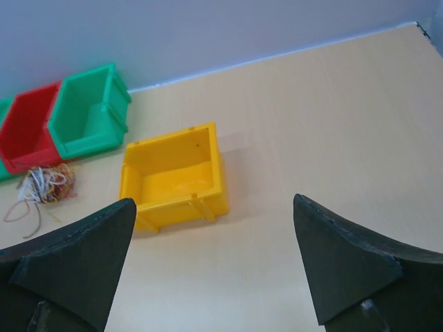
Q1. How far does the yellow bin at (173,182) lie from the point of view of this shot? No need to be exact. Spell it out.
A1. four hundred forty-four millimetres

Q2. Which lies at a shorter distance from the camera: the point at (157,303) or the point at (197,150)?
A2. the point at (157,303)

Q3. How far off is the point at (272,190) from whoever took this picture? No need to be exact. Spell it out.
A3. three hundred ninety-five millimetres

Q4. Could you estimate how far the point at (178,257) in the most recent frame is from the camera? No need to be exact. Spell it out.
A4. three hundred seventy-seven millimetres

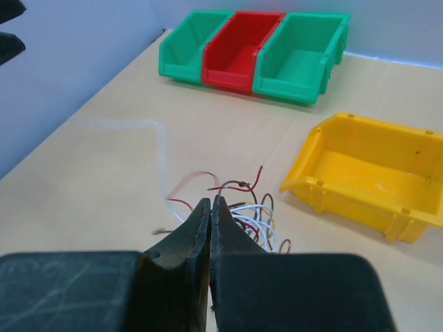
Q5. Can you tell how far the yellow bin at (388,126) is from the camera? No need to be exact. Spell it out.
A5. three hundred thirty-three millimetres

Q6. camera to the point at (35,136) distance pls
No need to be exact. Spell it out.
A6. six hundred seventy-one millimetres

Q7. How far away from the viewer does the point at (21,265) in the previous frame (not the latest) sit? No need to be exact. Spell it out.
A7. sixty-six millimetres

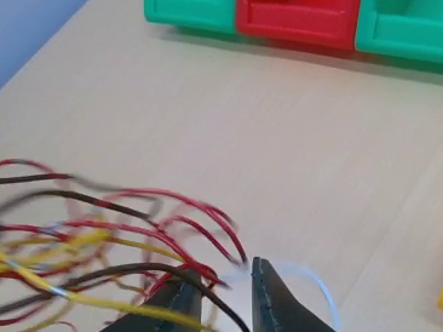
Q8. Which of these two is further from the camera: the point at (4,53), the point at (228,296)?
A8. the point at (4,53)

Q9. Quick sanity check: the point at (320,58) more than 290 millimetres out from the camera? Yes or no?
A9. yes

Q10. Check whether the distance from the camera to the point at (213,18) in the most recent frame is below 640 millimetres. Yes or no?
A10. yes

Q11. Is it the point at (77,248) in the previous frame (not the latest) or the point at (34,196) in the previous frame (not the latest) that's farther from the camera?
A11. the point at (34,196) in the previous frame (not the latest)

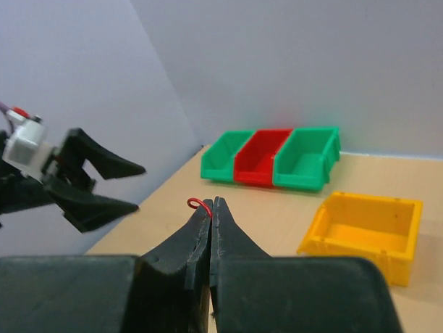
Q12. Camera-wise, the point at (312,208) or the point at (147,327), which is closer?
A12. the point at (147,327)

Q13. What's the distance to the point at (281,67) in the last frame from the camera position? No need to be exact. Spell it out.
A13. seven hundred twelve millimetres

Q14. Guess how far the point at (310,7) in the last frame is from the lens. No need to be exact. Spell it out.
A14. five hundred eighty-five millimetres

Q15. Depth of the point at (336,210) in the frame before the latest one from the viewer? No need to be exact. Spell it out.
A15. three hundred thirty-five millimetres

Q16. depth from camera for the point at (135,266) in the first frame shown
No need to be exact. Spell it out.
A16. three hundred eighty-six millimetres

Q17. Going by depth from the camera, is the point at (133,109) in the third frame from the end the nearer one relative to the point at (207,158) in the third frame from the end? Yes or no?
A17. no

